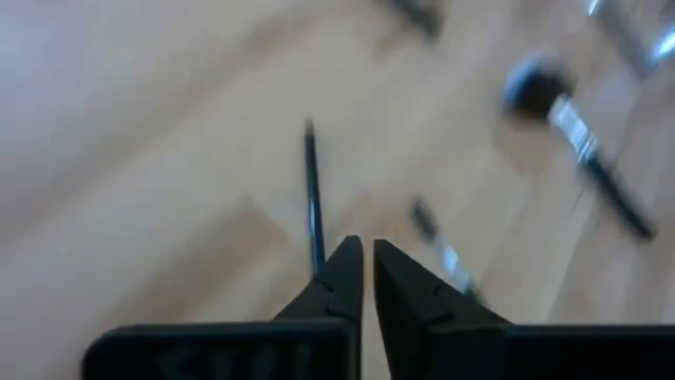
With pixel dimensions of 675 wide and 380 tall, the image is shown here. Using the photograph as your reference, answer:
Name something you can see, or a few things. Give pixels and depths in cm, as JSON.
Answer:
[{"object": "thin dark brush", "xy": [312, 201], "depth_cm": 17.7}]

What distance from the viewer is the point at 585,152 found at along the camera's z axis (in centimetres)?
24.8

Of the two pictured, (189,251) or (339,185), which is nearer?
(189,251)

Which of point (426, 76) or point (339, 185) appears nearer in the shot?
point (339, 185)

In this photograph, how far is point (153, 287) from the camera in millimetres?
144

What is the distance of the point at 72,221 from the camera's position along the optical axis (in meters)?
0.144

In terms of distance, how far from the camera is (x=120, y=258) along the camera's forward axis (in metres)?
0.144

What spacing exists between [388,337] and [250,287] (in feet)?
0.288

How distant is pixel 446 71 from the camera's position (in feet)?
0.782

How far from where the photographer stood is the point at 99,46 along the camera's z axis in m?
0.173

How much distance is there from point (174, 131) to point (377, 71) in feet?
0.417

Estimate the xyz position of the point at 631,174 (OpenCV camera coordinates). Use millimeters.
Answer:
(223, -14, 259)

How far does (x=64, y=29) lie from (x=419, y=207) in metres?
0.206

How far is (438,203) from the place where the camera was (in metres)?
0.199

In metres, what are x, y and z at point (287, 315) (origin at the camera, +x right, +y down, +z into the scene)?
(-0.009, 0.022, 0.061)

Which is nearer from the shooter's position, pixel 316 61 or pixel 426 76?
pixel 316 61

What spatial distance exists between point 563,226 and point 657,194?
0.354ft

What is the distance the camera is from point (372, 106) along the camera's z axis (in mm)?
209
